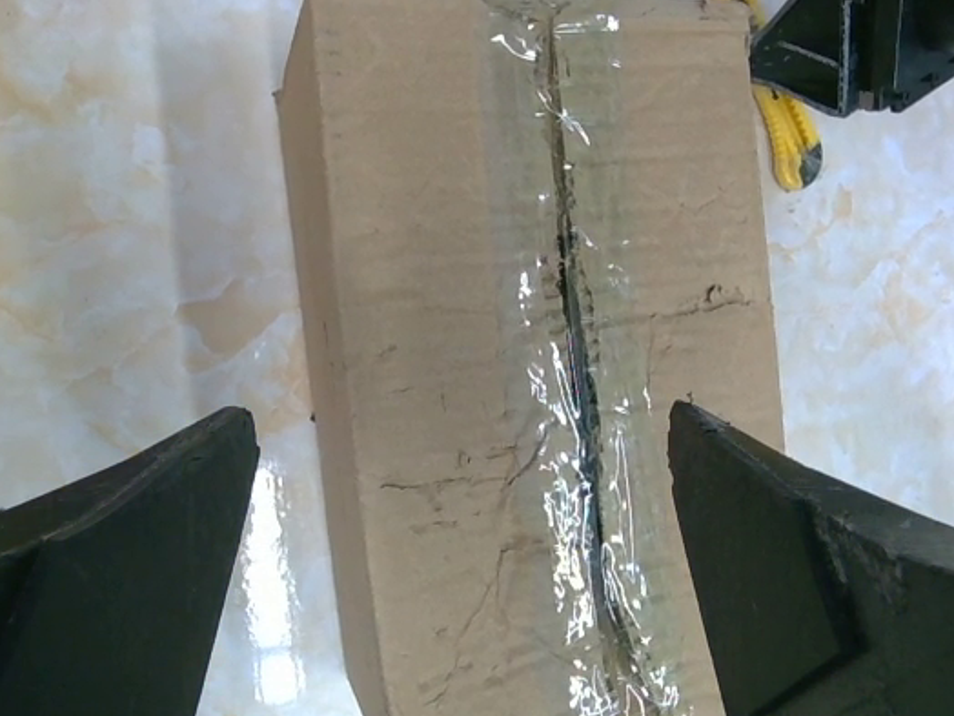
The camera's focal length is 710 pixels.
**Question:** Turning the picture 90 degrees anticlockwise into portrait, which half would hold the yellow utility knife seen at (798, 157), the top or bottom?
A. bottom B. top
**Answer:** B

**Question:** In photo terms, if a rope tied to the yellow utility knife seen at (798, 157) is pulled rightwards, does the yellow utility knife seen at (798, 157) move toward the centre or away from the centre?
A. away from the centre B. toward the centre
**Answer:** A

